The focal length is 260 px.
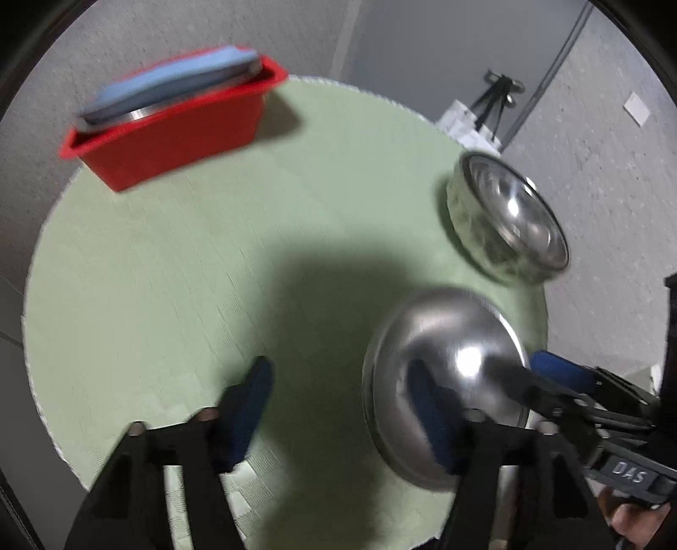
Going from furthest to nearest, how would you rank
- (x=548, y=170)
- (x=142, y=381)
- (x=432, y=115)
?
1. (x=432, y=115)
2. (x=548, y=170)
3. (x=142, y=381)

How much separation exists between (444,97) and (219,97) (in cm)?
86.5

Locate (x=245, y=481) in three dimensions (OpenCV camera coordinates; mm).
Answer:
(-62, 125, 130)

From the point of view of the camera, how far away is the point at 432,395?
0.08 meters

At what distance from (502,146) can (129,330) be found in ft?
3.19

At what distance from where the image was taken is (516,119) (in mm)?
535

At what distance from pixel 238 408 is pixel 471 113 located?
97.1 centimetres

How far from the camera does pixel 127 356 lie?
0.14 meters

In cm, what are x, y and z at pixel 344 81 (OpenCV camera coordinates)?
(2.5, -92.6, 87.9)

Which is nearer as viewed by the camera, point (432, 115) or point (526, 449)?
point (526, 449)

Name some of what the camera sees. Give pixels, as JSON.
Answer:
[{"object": "smaller steel bowl", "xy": [444, 381]}, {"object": "round green table", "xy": [169, 254]}, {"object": "steel plate", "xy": [143, 113]}, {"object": "red bin", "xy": [177, 136]}, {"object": "large steel bowl", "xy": [508, 224]}]

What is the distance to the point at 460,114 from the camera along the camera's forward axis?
66.8 centimetres

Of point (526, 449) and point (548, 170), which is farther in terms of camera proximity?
point (548, 170)

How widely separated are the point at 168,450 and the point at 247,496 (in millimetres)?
104

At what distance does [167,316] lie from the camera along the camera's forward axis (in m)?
0.16

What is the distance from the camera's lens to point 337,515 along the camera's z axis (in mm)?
134

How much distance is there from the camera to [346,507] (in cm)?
13.8

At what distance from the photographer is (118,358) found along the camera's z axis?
0.13 metres
